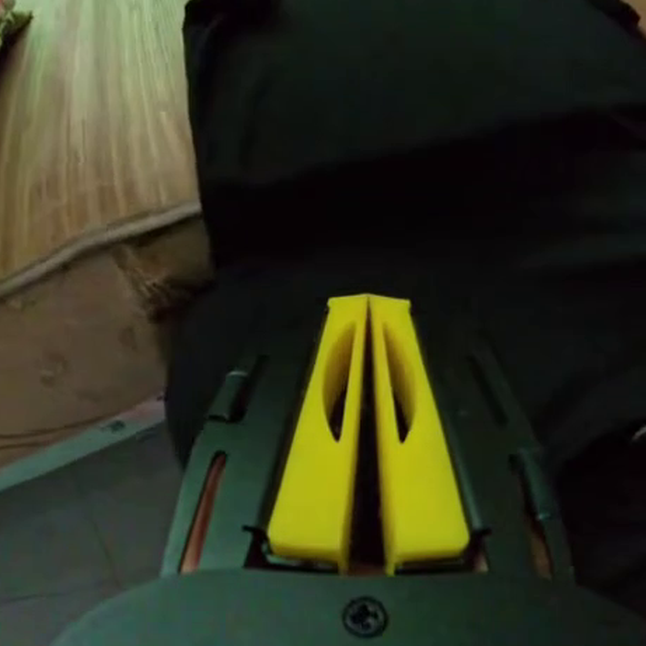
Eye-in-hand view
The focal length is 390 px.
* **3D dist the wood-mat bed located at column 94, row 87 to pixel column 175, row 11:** 0.133 m
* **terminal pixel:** Not in view
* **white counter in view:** False
